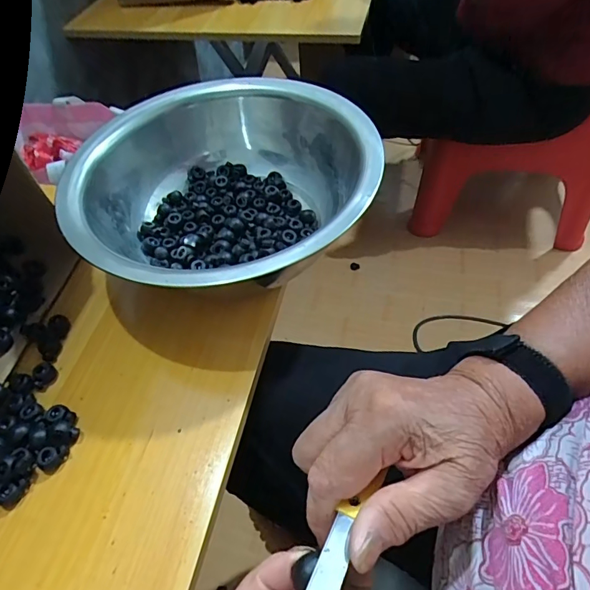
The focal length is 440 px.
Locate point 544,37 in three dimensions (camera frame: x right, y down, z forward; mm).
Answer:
(371, -383, 656)

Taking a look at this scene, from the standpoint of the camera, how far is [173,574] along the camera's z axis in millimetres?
292

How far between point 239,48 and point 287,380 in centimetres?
84.6

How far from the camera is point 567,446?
22.9 centimetres

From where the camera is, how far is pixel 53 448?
34.0 centimetres

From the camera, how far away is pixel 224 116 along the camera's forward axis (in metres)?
0.491

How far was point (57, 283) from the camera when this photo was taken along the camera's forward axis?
441mm

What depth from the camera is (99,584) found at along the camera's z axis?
29.2 centimetres

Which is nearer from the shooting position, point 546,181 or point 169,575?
point 169,575

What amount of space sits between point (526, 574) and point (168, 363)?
29.5cm

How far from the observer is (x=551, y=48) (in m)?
0.693

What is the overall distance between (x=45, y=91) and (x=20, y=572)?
34.83 inches

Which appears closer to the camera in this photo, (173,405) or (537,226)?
(173,405)

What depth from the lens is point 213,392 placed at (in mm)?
368

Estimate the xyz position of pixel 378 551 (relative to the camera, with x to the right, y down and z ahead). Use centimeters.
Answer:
(3.7, 11.2, 19.4)

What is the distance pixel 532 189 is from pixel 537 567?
1.161 metres

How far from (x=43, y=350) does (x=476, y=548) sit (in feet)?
1.218

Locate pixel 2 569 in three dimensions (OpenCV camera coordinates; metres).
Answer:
(-0.200, 0.188, 0.302)

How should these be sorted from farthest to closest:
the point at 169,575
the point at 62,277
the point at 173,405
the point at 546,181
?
the point at 546,181, the point at 62,277, the point at 173,405, the point at 169,575

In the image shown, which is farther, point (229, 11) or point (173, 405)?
point (229, 11)

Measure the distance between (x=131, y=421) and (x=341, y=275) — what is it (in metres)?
0.771

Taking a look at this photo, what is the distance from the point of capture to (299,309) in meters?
1.018

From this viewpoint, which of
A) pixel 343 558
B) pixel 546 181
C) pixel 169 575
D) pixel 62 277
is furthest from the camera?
pixel 546 181
